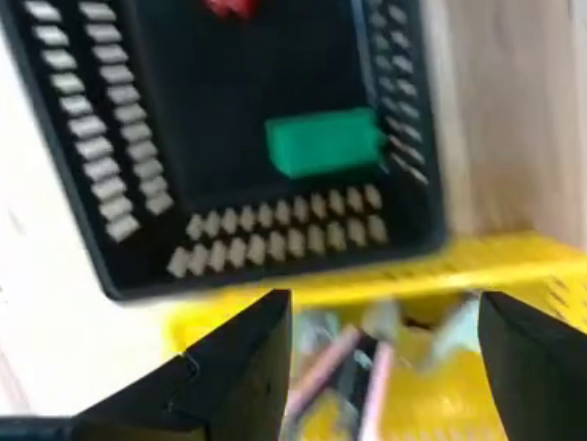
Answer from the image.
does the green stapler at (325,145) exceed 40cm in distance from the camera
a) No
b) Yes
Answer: a
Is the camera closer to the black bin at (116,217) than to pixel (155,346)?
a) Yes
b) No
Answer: a
